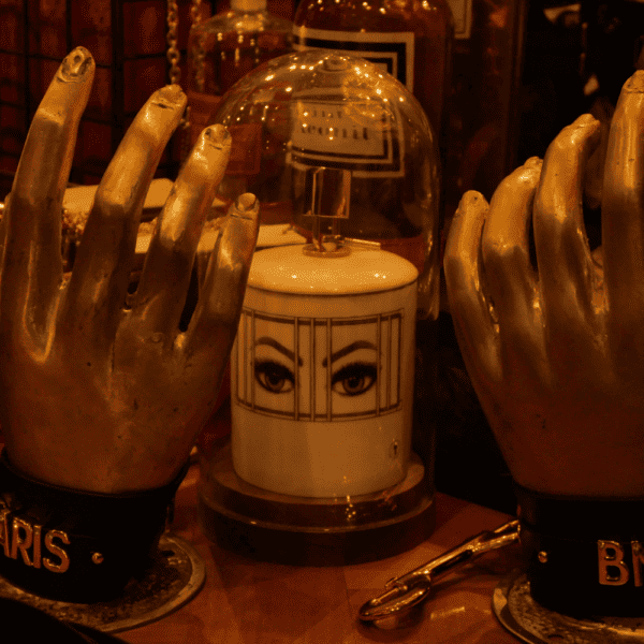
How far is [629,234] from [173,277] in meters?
0.19

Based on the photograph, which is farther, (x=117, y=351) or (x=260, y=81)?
(x=260, y=81)

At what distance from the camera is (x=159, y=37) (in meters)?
0.81

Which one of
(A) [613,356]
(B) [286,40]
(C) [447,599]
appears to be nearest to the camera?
(A) [613,356]

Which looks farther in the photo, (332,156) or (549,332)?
(332,156)

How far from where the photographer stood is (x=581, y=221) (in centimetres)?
40

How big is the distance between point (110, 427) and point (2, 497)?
0.23 feet

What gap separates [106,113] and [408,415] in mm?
438

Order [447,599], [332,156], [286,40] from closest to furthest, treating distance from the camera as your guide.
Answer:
1. [447,599]
2. [332,156]
3. [286,40]

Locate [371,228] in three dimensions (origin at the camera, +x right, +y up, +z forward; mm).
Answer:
(29, 55, 582)

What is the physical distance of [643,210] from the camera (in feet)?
1.28

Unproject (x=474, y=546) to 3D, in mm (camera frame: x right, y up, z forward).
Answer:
(77, -114, 500)

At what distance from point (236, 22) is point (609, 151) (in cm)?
45

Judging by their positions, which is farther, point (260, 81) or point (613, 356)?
point (260, 81)

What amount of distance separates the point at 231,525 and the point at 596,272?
8.8 inches

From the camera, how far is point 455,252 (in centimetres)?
43

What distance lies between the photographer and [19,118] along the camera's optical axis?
0.86 metres

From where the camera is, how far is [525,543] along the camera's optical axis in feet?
1.45

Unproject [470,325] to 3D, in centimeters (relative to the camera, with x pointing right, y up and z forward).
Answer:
(6, 0, 42)

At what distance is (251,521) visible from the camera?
1.63 feet

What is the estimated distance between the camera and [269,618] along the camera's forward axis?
0.45 metres

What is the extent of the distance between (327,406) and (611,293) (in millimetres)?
148

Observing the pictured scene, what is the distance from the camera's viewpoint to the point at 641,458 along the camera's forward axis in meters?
0.41
